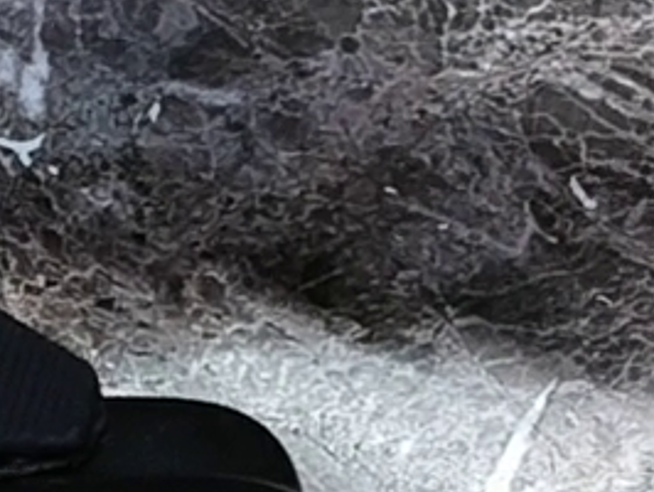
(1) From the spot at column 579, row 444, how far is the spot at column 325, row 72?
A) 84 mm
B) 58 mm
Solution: A
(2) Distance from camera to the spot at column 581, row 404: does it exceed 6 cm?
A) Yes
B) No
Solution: A
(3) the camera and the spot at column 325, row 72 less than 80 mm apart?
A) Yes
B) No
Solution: B
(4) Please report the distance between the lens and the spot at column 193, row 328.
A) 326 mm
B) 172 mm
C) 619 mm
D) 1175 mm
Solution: B
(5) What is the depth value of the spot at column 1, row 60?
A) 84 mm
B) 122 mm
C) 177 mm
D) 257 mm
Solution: C
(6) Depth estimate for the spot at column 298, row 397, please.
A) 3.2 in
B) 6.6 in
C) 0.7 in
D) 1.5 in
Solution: B
